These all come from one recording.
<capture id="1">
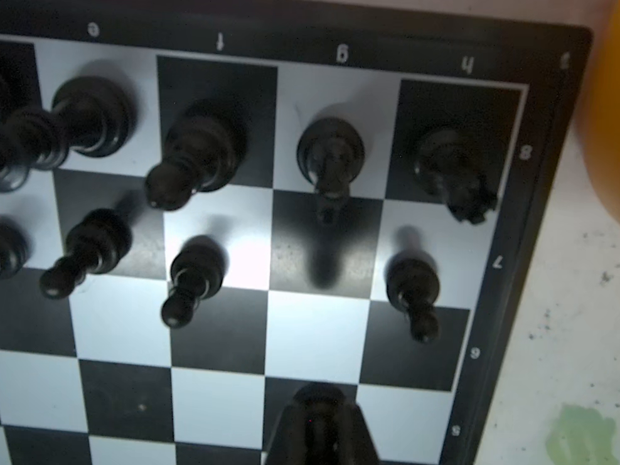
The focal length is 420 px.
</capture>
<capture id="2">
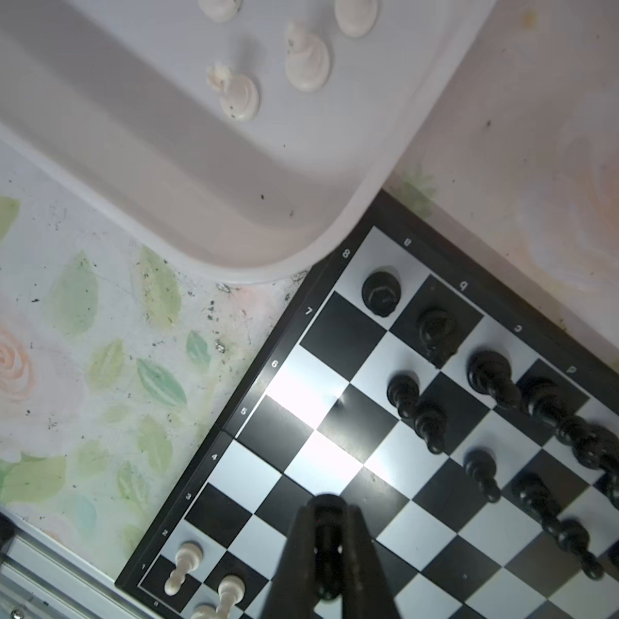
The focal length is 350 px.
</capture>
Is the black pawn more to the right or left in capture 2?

right

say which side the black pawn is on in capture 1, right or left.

left

